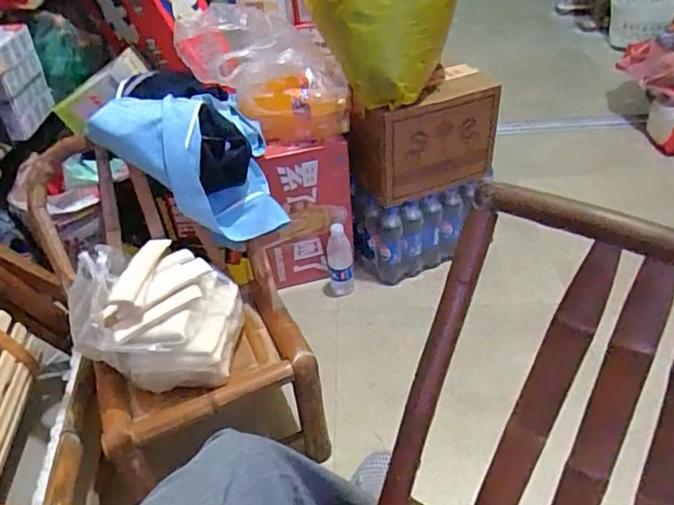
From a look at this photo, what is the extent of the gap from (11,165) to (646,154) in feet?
6.04

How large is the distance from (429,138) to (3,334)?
981 millimetres

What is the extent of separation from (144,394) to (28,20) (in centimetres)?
105.8

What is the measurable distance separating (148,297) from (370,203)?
658 millimetres

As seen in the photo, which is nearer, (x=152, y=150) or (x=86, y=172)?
(x=152, y=150)

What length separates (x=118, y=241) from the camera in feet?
3.30

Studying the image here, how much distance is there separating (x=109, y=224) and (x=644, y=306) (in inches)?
33.72

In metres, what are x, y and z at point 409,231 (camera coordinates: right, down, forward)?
(0.184, -0.054, 1.394)

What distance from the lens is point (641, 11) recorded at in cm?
240.6

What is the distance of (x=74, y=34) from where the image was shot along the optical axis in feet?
4.92

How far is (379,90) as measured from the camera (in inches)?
45.76

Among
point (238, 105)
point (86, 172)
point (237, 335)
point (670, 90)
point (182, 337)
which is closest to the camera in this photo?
point (182, 337)

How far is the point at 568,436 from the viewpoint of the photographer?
577 mm

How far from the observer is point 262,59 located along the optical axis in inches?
46.07

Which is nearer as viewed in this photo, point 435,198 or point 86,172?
point 86,172

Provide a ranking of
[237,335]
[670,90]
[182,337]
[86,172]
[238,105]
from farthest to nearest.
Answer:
[670,90], [238,105], [86,172], [237,335], [182,337]

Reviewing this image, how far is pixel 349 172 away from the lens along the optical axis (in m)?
1.32

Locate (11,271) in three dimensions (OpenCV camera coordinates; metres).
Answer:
(-0.623, 0.036, 1.056)

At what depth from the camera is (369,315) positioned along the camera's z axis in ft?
4.53

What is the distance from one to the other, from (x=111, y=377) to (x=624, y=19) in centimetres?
260.2

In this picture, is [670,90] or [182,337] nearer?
[182,337]

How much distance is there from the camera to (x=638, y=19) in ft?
8.01

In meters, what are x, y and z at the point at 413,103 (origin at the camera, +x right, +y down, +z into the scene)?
(0.165, -0.320, 1.181)
